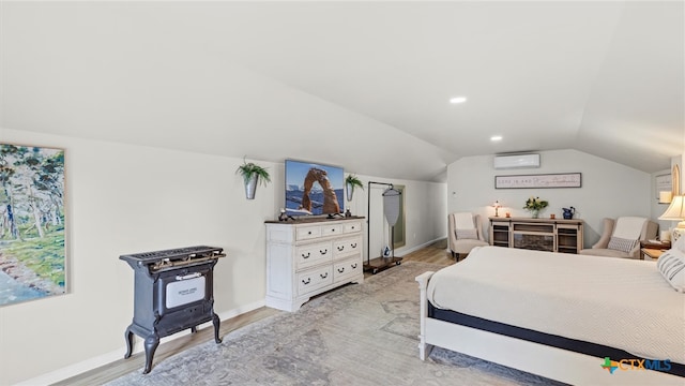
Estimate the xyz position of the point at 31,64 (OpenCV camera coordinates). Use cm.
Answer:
(-190, -78, 190)

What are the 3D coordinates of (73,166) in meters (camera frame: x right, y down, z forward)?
(-2.17, -0.21, 2.52)

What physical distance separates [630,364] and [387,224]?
5.02 m

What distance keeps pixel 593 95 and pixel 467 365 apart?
105 inches

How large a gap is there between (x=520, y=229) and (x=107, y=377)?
6.91m

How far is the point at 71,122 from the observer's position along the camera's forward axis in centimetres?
240

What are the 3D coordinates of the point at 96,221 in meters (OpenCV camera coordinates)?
(-2.09, 0.24, 2.66)

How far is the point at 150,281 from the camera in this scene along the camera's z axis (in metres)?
2.66

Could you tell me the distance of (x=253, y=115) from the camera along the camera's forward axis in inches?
126

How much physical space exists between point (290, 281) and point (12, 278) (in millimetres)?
2438

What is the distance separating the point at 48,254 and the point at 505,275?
3732 mm

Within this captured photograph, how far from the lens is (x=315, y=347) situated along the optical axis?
116 inches

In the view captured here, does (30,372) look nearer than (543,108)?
Yes

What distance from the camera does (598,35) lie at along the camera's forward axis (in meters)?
1.81

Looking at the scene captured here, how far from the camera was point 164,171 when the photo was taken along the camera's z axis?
3121 mm

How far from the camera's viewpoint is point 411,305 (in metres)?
4.05

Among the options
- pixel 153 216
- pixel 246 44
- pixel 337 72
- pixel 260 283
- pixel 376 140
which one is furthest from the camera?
pixel 376 140

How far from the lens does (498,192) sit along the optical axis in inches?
275

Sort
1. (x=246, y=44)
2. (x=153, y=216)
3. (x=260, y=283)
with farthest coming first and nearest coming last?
1. (x=260, y=283)
2. (x=153, y=216)
3. (x=246, y=44)

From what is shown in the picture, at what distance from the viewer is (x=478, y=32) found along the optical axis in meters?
1.86

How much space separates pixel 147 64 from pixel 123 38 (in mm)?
269

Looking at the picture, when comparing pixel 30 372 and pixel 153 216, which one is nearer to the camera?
pixel 30 372

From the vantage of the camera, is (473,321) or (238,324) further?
(238,324)
